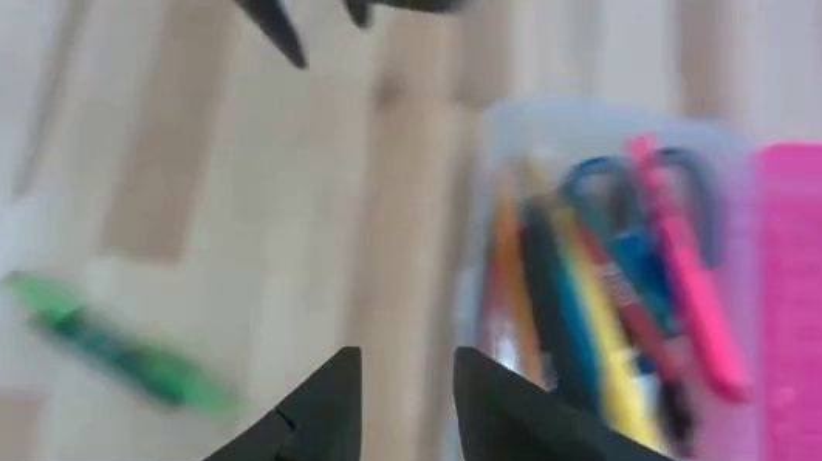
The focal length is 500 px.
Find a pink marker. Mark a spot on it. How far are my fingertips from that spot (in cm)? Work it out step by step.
Where the fingertips would meet: at (409, 367), depth ≈ 10.9 cm
Pink marker: at (708, 330), depth ≈ 22.4 cm
Ahead = object depth − fingertip depth = 22.4 − 10.9 = 11.5 cm
Right of the fingertips ≈ 14.5 cm
Down from the fingertips ≈ 0.3 cm
Straight-line distance = √(ahead² + right² + down²) = √(11.5² + 14.5² + 0.3²) = 18.5 cm
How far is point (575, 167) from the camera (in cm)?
27.3
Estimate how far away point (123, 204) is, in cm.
27.1
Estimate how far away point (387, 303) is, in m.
0.260
